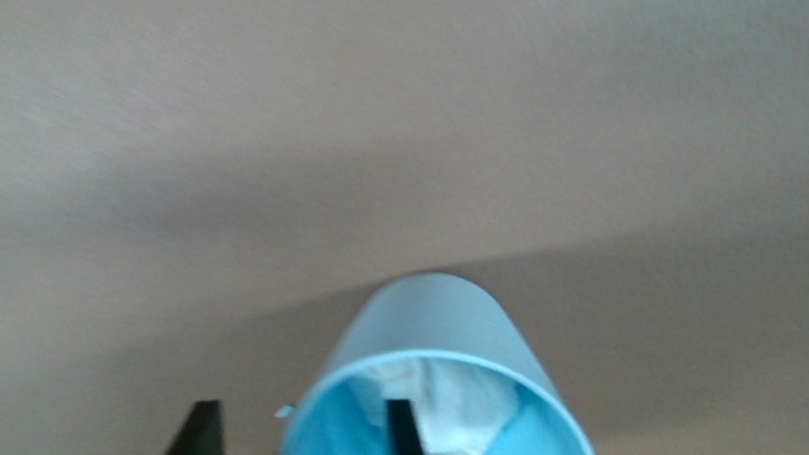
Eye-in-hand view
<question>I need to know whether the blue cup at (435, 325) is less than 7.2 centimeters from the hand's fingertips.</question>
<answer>Yes</answer>
